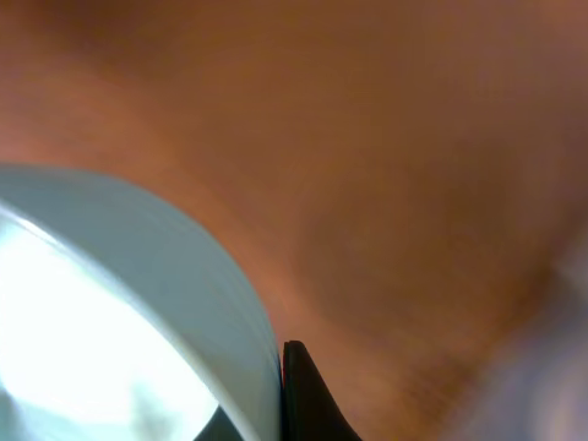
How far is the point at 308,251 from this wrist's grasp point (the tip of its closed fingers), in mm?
167

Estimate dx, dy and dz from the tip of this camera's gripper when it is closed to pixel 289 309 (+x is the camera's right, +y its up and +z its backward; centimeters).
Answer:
(0.1, -2.4, -16.6)

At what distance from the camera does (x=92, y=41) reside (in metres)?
0.22

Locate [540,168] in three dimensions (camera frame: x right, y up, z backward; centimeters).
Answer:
(18.1, 3.8, -29.5)

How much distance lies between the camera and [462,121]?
0.909 feet

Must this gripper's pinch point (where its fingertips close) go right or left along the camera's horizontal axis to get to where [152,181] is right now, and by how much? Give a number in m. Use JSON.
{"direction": "left", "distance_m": 0.081}

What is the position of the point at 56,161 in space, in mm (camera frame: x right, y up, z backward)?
(-136, 34, -222)

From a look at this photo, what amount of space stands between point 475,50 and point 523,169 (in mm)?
91

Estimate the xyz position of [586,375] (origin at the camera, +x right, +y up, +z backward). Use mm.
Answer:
(231, -123, -318)

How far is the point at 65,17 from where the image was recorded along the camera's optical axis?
8.52 inches

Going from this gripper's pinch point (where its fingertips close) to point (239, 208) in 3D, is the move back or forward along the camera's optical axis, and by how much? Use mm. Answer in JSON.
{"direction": "forward", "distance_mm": 153}

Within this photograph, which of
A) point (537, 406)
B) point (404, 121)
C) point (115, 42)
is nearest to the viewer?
point (115, 42)

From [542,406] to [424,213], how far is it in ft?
0.61

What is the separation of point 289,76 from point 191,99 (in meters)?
0.06

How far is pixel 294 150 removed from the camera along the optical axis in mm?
253

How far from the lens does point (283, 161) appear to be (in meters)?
0.25

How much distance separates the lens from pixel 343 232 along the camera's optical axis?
26.5 centimetres

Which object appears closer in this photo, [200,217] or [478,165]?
[200,217]

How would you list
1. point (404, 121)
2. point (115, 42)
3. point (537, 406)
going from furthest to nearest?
point (537, 406) → point (404, 121) → point (115, 42)

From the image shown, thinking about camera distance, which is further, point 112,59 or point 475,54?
point 475,54

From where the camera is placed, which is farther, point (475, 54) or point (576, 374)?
point (576, 374)

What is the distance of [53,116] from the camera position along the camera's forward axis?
0.22m

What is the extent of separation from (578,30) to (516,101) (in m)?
0.07

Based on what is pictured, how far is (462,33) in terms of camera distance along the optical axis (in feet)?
0.89

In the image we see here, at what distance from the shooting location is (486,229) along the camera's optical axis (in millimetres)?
289

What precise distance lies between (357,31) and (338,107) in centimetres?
5.0

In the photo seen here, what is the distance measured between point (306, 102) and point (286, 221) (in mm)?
76
